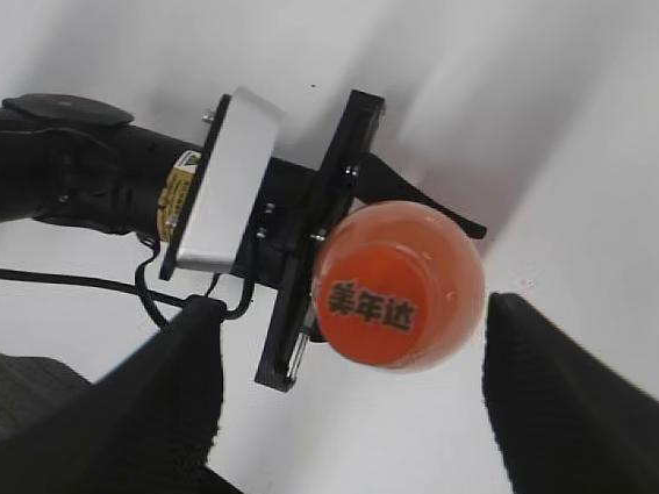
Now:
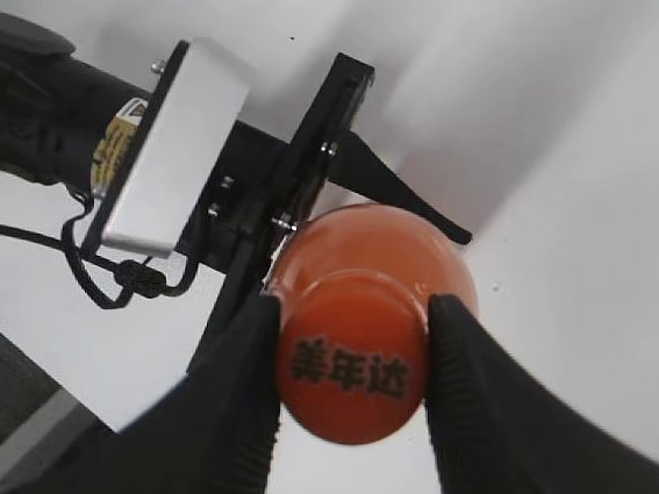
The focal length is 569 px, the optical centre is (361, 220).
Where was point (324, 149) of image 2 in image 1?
[349, 171]
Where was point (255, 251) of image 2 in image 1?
[299, 266]
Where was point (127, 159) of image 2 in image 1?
[191, 193]
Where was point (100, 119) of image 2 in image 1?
[161, 172]
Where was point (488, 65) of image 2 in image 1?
[487, 83]
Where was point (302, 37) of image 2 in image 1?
[322, 83]
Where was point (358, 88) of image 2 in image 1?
[372, 117]
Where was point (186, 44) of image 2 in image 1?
[228, 97]
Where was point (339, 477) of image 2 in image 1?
[402, 476]
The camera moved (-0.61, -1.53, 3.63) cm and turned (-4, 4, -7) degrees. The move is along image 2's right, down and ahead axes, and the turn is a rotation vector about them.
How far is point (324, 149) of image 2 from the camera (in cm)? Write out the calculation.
Same point in image 1: (349, 171)
Lens distortion: small
With the camera's turn undone = (349, 171) rotated by (4, -4, 7) degrees = (318, 127)
Parallax in y = 127 − 149 = -22 px
Pixels from centre = 127 − 220 = -93 px
Depth = (focal length × move down − pixels from centre × move ahead) / parallax = (569 × (-1.53) − (-93) × 3.63) / (-22) = (-870.57 − (-337.59)) / (-22) = -532.98 / (-22) = 24.2 cm
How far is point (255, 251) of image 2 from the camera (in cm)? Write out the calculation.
Same point in image 1: (299, 266)
Lens distortion: small
With the camera's turn undone = (299, 266) rotated by (4, -4, 7) degrees = (256, 216)
Parallax in y = 216 − 251 = -35 px
Pixels from centre = 216 − 220 = -4 px
Depth = (focal length × move down − pixels from centre × move ahead) / parallax = (569 × (-1.53) − (-4) × 3.63) / (-35) = (-870.57 − (-14.52)) / (-35) = -856.05 / (-35) = 24.5 cm
